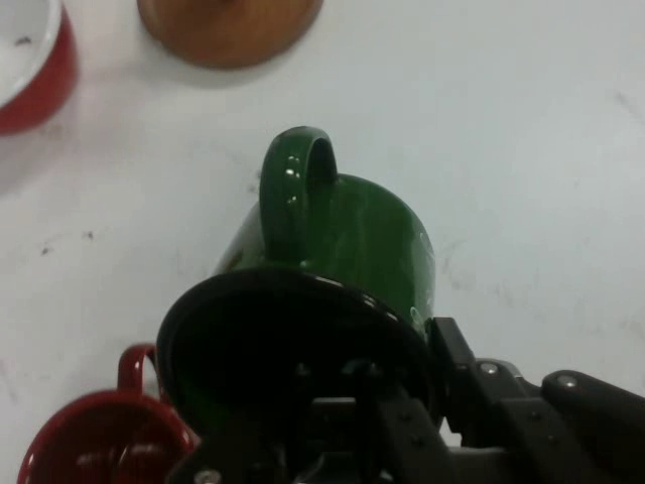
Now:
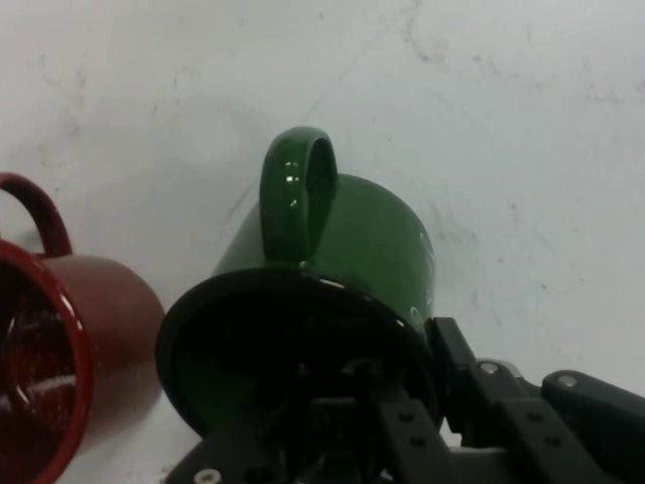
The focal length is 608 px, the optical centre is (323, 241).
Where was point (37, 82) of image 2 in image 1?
[177, 269]
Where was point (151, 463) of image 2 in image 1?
out of view
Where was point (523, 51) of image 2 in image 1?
[533, 288]
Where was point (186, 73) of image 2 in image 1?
hidden
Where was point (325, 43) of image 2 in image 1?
hidden
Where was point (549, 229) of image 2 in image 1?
hidden
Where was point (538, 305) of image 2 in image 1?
out of view
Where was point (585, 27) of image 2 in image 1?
[580, 276]
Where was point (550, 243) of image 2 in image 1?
hidden
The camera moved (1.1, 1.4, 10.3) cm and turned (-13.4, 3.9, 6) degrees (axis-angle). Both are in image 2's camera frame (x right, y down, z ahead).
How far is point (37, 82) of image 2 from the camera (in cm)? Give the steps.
Same point in image 1: (177, 269)
Lens distortion: small
Without the rotation = (177, 269) rotated by (13.4, -3.9, -6) degrees = (126, 143)
Disparity in x = 126 - 37 = 89 px
Pixels from centre = 126 - 323 = -197 px
Depth = (focal length * move right - pixels from centre * move ahead) / disparity = (608 * 1.1 - (-197) * 10.3) / 89 = (668.8 - (-2029.1)) / 89 = 2697.9 / 89 = 30.3 cm
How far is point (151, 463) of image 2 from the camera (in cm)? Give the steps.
Same point in image 1: out of view, so can't triangulate
Estimated depth ~ 29.1 cm
